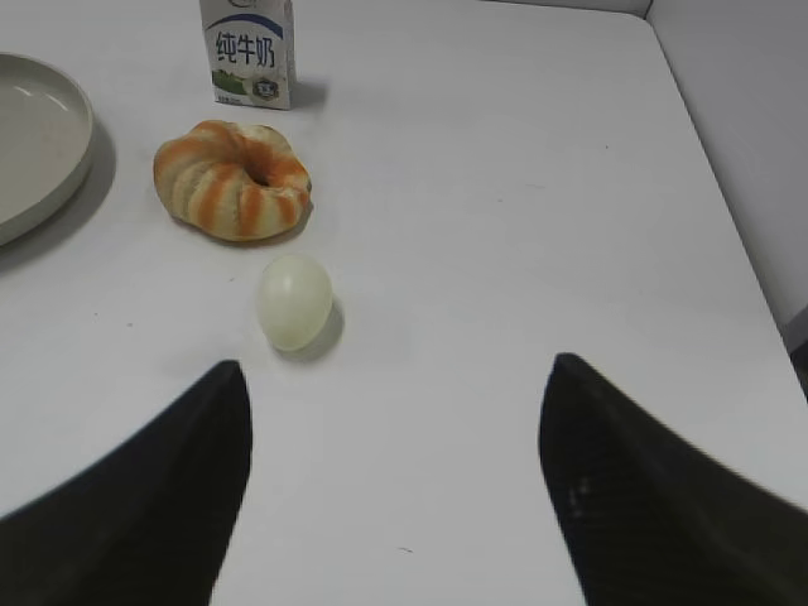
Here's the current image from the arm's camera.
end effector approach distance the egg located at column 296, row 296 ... 8.6 inches
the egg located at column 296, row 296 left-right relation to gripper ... left
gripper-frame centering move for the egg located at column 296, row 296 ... 2.2 inches to the left; 3.2 inches down
